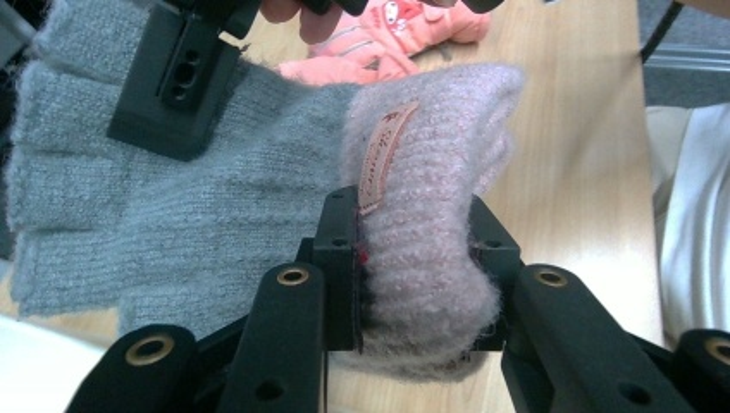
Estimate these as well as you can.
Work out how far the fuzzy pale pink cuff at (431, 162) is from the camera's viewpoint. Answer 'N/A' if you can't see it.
8.9 cm
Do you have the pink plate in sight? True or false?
False
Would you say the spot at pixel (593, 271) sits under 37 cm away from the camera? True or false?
True
